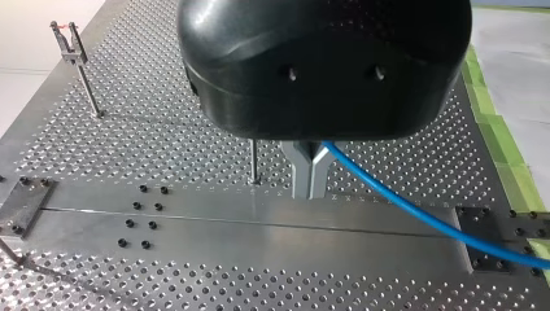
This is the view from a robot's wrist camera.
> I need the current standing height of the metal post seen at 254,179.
0.070 m
